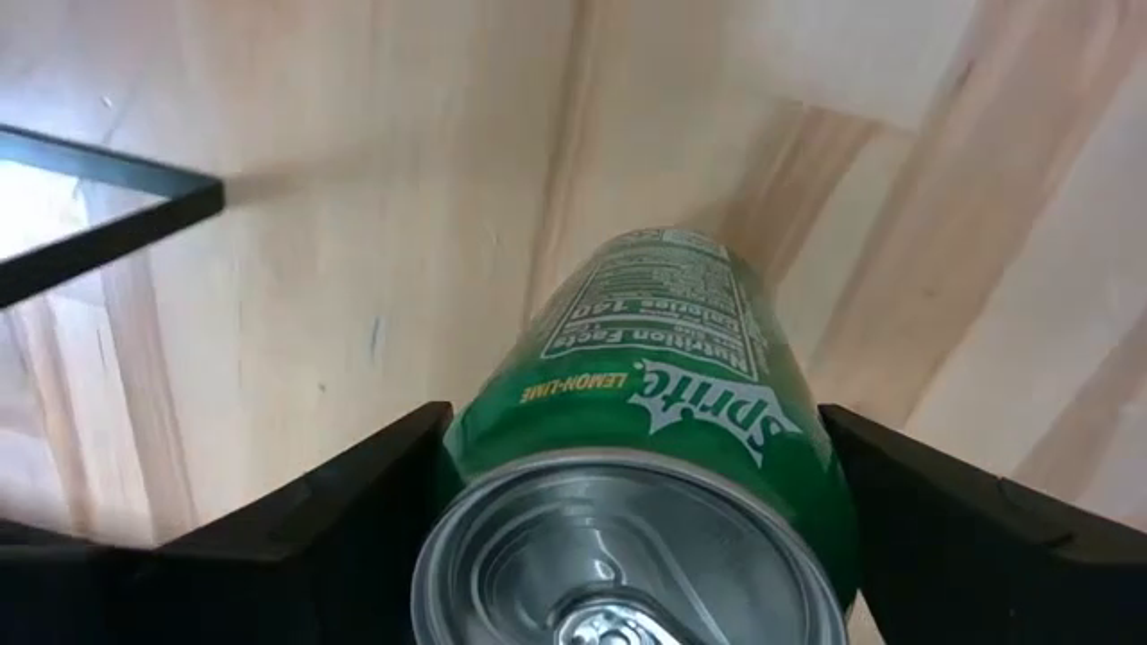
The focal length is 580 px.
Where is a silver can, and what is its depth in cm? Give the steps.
Location: (603, 547)
Opposite edges: (423, 547), (807, 547)
Size in the image = 807 - 423 = 384 px
Physical size ≈ 4.5 cm
Distance from the camera = focal length × physical size / size in the image = 580 × 4.5 / 384 = 6.8 cm
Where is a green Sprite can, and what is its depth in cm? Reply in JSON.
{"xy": [647, 525], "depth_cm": 6.8}
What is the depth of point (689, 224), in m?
0.176
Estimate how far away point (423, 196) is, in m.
0.182
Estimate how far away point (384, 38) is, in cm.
16.2
